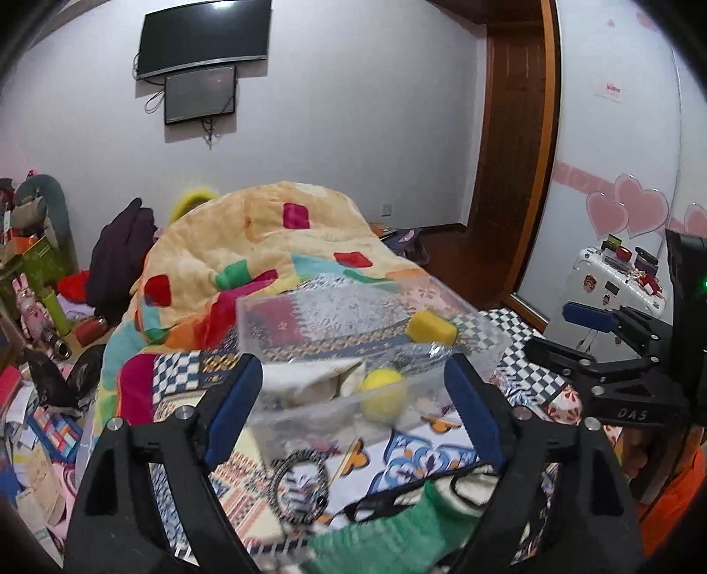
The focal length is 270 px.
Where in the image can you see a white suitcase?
(614, 283)

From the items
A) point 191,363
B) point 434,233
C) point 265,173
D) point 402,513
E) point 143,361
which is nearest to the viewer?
point 402,513

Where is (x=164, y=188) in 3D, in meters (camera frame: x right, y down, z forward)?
(-1.063, -0.543, 1.178)

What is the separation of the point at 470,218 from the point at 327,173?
1.38 meters

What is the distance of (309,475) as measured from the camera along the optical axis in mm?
184

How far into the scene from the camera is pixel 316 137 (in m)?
1.45

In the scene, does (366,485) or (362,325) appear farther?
(362,325)

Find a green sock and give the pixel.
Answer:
(398,530)

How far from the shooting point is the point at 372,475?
0.617 feet

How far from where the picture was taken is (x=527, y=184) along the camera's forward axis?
1613mm

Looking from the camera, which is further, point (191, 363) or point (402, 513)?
point (191, 363)

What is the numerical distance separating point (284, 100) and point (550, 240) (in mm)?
1602

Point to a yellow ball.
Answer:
[382,393]

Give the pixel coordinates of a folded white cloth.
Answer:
(309, 380)

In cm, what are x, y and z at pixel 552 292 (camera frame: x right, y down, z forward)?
(100.6, 3.7, 111.6)

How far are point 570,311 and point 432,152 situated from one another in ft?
6.63

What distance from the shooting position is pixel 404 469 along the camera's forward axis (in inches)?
7.61

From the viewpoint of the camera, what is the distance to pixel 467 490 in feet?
0.52

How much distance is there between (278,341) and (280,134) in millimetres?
1427

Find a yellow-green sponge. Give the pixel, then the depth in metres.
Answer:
[431, 328], 0.320 metres

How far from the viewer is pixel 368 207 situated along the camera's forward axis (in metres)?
1.89

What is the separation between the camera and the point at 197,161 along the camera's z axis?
1207 mm

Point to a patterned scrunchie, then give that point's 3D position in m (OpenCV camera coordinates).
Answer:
(301, 486), at (-0.044, 0.164, 0.174)
